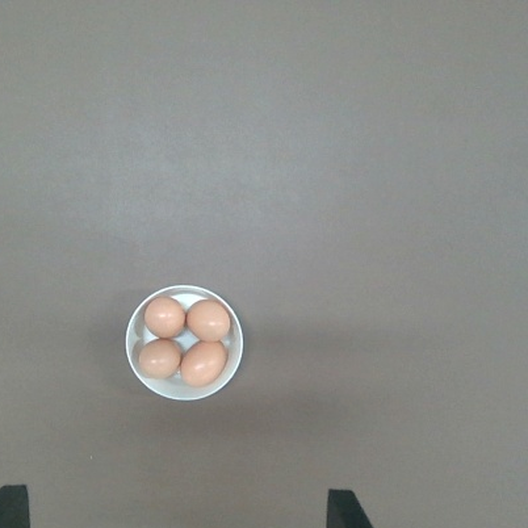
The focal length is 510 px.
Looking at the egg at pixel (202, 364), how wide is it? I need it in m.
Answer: approx. 0.045 m
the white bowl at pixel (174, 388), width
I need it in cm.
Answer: approx. 11.9 cm
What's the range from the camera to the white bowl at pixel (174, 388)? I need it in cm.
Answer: approx. 52.8 cm
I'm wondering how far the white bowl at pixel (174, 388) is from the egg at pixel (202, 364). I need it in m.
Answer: approx. 0.040 m
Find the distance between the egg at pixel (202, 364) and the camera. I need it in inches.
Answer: approx. 20.5 in
